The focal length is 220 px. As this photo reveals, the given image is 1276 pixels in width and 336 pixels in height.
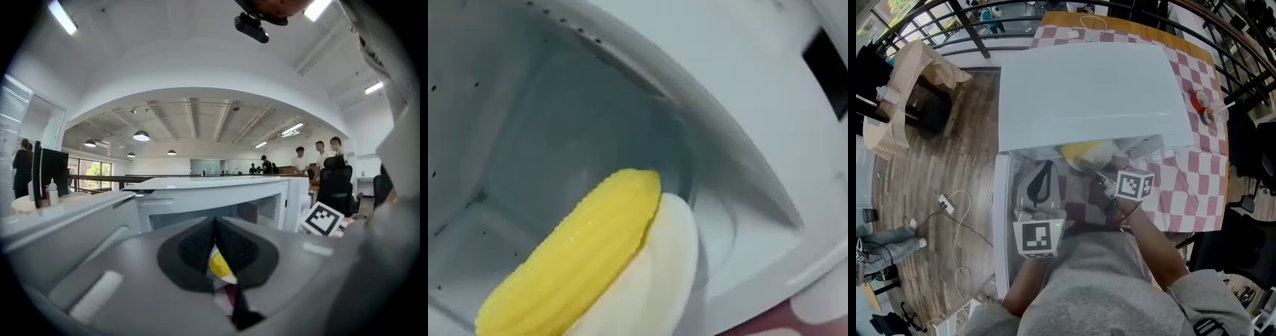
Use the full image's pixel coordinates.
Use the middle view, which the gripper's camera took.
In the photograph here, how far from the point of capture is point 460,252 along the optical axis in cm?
21.6

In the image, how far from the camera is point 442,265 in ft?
0.584

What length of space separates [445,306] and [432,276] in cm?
4.3

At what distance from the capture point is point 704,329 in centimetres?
9.7

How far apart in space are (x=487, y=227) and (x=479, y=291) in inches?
4.72

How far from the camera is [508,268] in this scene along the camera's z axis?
262mm

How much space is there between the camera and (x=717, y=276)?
9.8 centimetres

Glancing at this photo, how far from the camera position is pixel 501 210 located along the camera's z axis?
1.081ft

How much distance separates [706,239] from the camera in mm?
118

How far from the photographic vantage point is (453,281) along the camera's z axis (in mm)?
176

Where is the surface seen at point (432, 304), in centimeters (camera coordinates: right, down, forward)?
(-21.3, 14.2, 13.3)

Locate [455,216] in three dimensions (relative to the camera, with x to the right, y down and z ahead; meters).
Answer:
(-0.265, 0.059, 0.243)

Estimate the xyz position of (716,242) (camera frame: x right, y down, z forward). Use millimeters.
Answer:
(41, 35, 112)

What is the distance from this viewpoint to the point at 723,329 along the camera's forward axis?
9.5 centimetres
